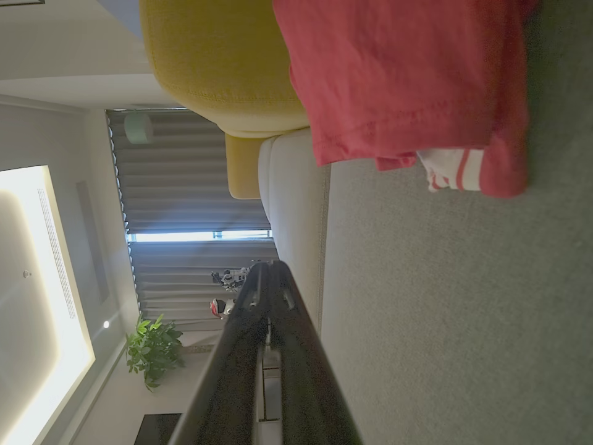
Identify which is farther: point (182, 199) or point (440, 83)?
point (182, 199)

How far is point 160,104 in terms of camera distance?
3257mm

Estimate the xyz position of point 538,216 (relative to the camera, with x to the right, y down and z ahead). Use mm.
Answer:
(101, -2, 135)

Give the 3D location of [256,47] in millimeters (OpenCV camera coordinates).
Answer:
(-68, -290, 520)

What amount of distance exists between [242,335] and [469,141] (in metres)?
0.106

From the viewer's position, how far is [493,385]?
0.154m

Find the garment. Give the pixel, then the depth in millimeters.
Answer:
[408,80], 135 millimeters

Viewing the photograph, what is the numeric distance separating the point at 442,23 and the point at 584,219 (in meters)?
0.090

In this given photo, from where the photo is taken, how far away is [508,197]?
5.45 inches

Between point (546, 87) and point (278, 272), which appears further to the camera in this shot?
point (546, 87)

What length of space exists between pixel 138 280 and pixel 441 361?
4415 mm

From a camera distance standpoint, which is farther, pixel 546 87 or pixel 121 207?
pixel 121 207

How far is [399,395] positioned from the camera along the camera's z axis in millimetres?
233

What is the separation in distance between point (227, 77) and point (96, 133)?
3664mm

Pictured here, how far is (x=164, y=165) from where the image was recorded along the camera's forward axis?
12.142ft

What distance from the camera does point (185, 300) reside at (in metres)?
4.096

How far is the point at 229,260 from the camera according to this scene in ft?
13.450

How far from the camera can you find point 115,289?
3736 mm
